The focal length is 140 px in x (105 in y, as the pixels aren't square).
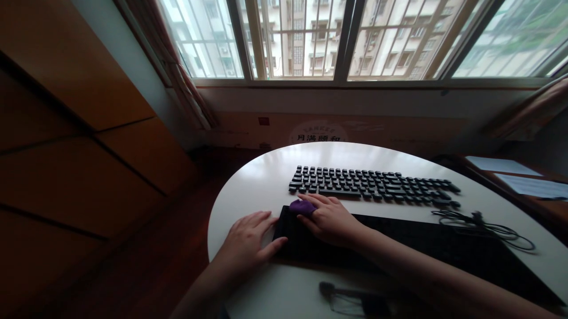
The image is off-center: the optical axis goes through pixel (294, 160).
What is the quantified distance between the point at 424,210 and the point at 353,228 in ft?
0.787

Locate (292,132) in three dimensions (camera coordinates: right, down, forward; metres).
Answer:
(-0.018, -0.367, 1.418)

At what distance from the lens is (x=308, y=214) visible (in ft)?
0.963

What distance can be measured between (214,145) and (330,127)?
1.250 m

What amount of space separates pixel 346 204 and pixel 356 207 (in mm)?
23

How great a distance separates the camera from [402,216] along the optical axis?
326 mm

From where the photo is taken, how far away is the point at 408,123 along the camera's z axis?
117.0 cm

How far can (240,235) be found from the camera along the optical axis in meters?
0.263

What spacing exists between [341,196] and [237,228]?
0.277 meters

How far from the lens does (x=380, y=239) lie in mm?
233

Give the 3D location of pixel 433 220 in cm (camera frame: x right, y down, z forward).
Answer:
(31.4, 18.1, 31.9)

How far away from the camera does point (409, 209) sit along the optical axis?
1.152ft

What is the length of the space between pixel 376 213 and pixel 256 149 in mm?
1460

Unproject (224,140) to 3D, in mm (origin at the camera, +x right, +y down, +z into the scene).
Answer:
(-792, -305, 1624)

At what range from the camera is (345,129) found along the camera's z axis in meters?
1.321

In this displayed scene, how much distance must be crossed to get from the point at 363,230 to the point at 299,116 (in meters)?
1.265

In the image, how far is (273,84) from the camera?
3.832ft

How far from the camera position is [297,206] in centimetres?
32.5
